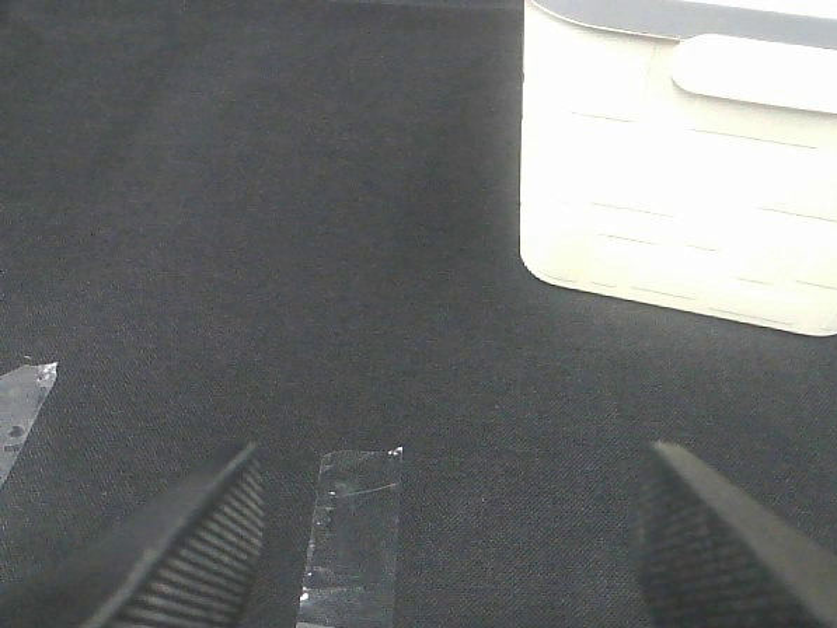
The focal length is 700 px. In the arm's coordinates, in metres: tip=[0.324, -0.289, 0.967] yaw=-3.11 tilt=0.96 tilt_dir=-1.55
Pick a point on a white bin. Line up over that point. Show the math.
White bin: pixel (701, 184)
Going straight down, the gripper lands: below the image
Error right in the image ≈ 0.133 m
Error up in the image ≈ 0.207 m
Image right, in the arm's axes = (cos(yaw), sin(yaw)) = (cos(-3.11), sin(-3.11)) = (-1.000, -0.032)
Image up, in the arm's axes = (-sin(yaw), cos(yaw)) = (0.032, -1.000)
Move = error right * image right + error up * image up = 0.133 * (-1.000, -0.032) + 0.207 * (0.032, -1.000) = (-0.126, -0.211) m
Target = tip + move = (0.324, -0.289) + (-0.126, -0.211) = (0.198, -0.500) m
Distance to move = sqrt((-0.126)^2 + (-0.211)^2) = 0.246 m
Already lined up (within 0.02 m)? 0.246 >= 0.02, so no
